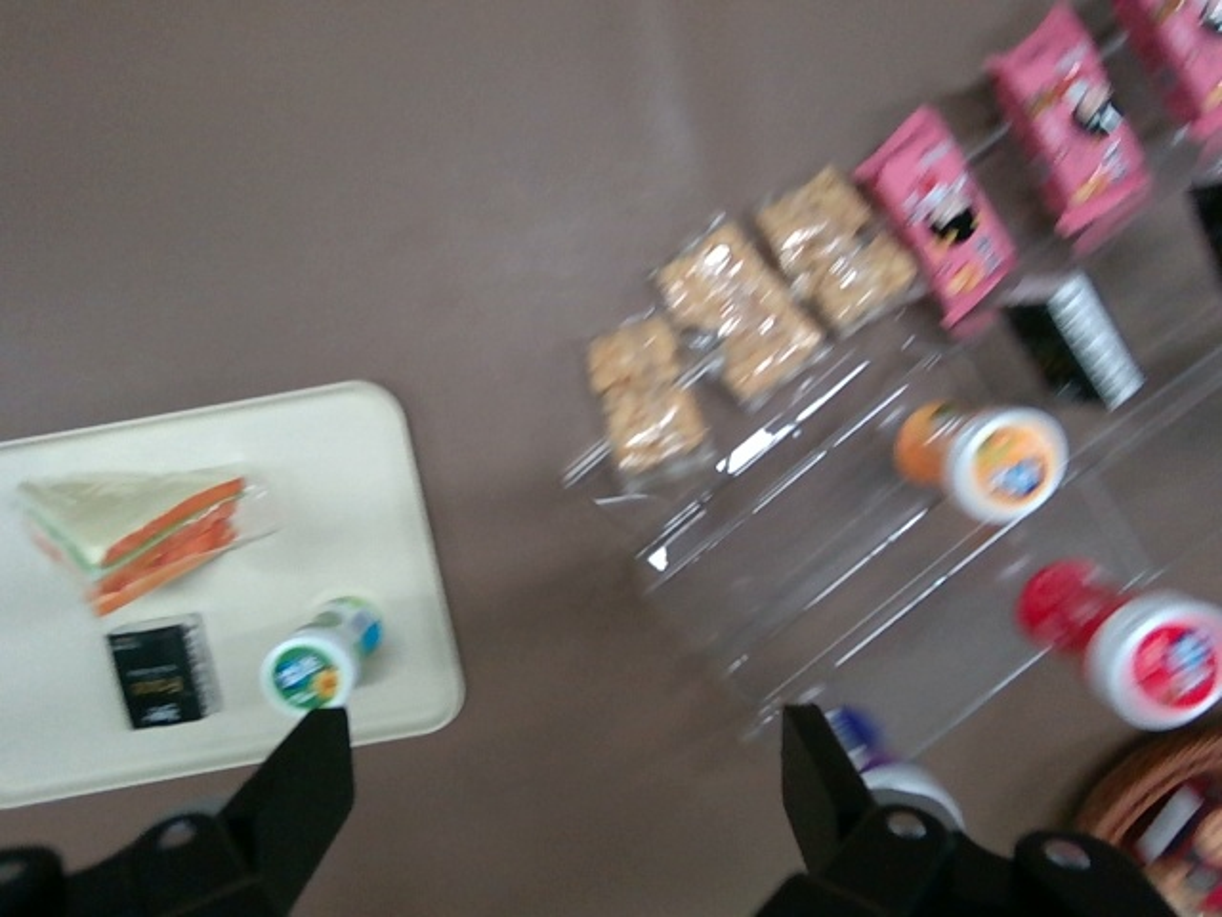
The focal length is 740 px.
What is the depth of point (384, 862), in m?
0.576
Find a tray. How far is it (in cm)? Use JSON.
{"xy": [384, 476], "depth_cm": 53.0}
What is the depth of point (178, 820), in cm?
9.7
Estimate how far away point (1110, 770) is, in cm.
58.8
